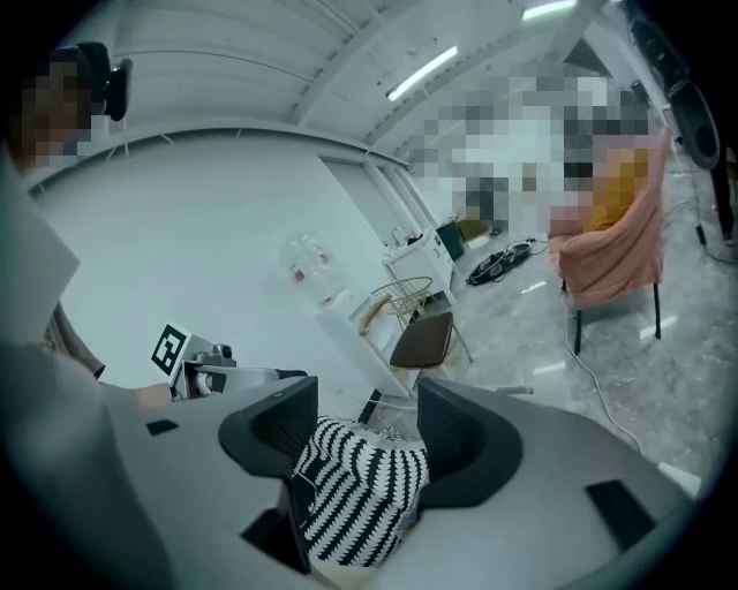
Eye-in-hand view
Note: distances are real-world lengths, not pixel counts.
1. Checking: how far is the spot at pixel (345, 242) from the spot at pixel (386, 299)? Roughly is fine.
About 86 cm.
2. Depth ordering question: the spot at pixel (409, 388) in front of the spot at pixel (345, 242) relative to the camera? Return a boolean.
True
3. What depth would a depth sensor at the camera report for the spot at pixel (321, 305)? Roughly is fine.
About 114 cm.
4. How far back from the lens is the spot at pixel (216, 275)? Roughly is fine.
About 83 cm.
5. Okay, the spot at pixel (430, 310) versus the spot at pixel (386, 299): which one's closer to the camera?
The spot at pixel (386, 299).
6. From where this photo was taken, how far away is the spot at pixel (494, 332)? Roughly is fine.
About 113 cm.
